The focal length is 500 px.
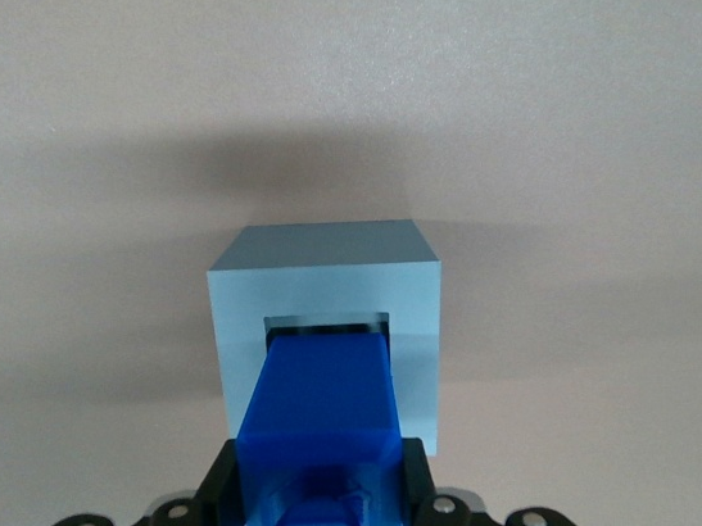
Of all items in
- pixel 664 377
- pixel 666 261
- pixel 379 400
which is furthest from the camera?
pixel 664 377

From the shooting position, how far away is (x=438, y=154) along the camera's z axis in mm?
254

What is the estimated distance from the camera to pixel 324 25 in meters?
0.237

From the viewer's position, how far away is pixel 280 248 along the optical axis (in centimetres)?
21.8

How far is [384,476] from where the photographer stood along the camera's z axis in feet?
0.423

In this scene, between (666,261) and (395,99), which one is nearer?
(395,99)

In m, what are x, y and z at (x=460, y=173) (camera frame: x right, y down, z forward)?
(0.057, -0.046, 0.257)

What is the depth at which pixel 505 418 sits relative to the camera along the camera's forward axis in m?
0.299

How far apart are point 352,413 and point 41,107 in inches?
8.69

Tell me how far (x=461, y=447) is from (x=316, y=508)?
0.207m

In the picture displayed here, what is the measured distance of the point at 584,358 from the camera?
0.944 ft

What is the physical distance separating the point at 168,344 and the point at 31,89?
0.146 meters

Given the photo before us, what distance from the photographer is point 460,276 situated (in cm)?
27.2

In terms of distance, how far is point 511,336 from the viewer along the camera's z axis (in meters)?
0.283

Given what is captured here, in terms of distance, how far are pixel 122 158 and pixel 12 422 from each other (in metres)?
0.178

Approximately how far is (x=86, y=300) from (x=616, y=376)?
0.311m

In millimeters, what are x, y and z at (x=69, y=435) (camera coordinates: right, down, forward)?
(-171, 105, 298)

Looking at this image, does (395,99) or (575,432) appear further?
(575,432)

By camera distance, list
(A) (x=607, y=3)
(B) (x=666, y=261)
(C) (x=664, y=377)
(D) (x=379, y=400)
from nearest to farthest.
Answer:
(D) (x=379, y=400) < (A) (x=607, y=3) < (B) (x=666, y=261) < (C) (x=664, y=377)

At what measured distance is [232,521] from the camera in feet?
0.402

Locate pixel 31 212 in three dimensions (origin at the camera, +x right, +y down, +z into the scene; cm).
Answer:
(-16.7, -2.6, 26.0)

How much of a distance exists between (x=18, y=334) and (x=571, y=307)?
0.314 metres
